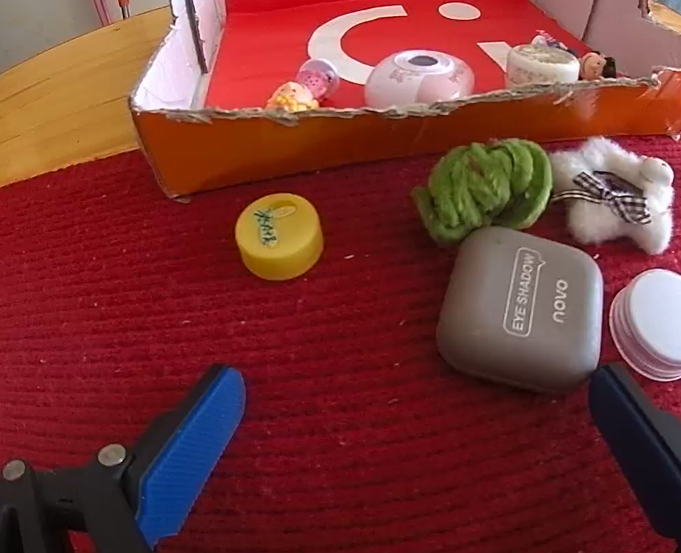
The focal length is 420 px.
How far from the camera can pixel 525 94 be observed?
11.9cm

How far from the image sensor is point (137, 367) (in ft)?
0.416

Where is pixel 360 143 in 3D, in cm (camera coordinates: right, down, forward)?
(0.7, -4.9, 14.9)

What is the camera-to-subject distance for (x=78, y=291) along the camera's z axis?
0.477 feet

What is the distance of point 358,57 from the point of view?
22.3cm

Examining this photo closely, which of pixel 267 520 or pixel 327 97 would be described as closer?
pixel 267 520

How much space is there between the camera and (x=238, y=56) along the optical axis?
0.773 ft

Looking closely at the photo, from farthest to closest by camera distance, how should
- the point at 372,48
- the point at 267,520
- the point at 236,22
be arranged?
the point at 236,22
the point at 372,48
the point at 267,520

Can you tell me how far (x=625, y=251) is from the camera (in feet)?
0.441

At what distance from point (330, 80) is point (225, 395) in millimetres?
147

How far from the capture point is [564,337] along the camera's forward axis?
10.1 cm

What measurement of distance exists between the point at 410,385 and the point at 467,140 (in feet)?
0.337

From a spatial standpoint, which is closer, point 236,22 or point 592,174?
point 592,174

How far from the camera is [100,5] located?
898 millimetres

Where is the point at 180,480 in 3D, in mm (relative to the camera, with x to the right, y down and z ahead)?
(-37, 44, 79)

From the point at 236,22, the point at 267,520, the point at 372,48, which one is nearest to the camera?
the point at 267,520

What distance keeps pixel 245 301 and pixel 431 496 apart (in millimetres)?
84

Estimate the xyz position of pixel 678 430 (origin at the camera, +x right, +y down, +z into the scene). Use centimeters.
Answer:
(7.0, 3.5, 6.3)

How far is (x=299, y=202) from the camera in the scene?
5.68 inches

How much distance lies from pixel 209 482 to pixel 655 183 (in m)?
0.195

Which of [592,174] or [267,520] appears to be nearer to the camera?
[267,520]

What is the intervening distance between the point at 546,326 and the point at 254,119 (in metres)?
0.109

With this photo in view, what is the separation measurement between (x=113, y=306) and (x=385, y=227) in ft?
0.351
